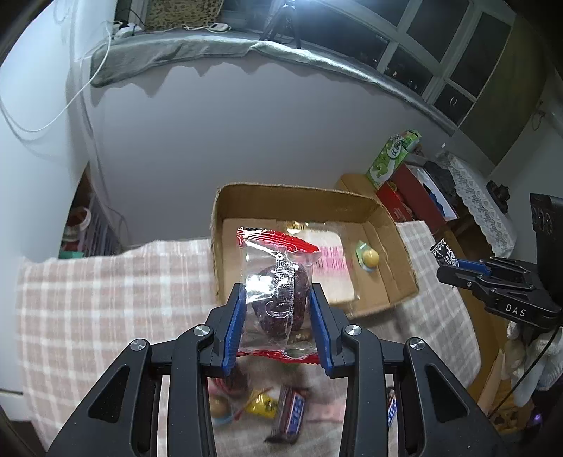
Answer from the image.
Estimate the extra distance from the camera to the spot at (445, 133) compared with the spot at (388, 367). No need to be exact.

~74 cm.

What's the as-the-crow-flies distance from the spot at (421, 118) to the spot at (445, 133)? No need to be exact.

~29 cm.

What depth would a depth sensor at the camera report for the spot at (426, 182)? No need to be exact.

~78 cm.

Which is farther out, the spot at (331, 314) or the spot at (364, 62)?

The spot at (364, 62).

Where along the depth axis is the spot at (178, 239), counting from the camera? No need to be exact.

~93 cm.

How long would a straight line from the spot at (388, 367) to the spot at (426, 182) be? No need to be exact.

~99 cm.

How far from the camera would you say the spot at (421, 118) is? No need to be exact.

~70 cm.

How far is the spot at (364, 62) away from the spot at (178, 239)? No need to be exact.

~165 cm.

